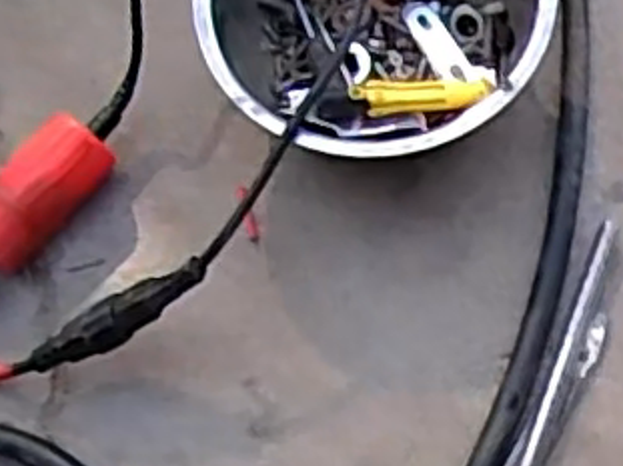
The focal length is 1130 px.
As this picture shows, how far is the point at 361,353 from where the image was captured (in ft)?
1.983

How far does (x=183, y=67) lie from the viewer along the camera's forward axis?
0.665 m

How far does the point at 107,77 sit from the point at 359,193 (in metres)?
0.167

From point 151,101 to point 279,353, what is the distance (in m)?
0.164

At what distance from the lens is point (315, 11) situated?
0.651 meters

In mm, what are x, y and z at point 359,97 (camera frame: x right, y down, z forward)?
(25, -71, 590)

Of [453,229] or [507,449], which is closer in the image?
[507,449]

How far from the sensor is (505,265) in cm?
61.2

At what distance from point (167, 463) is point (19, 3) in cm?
29.3

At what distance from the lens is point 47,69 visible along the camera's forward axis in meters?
0.679

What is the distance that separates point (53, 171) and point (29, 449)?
147mm

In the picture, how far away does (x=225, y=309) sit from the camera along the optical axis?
2.036ft

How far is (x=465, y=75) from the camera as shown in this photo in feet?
2.037

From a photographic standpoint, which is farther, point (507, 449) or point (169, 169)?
point (169, 169)

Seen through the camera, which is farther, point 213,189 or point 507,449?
point 213,189

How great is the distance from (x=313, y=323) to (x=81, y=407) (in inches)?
5.16

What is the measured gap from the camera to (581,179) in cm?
60.4

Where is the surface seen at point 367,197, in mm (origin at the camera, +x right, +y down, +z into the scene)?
(31, -20, 627)

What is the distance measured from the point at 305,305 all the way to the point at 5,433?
169mm

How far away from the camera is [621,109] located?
0.623m

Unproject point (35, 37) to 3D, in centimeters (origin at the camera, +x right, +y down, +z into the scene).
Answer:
(-16.4, -11.7, 68.6)
